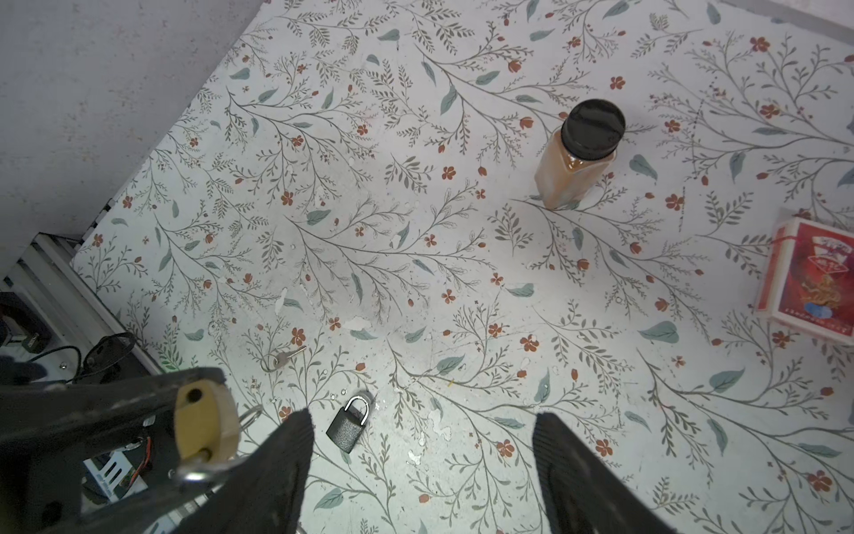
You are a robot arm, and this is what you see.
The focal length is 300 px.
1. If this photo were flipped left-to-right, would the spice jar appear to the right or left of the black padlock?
left
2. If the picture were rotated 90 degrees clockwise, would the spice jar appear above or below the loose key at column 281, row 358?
below
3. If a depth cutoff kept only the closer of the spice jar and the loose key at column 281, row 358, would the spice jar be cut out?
no
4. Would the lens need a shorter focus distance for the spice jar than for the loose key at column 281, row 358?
yes
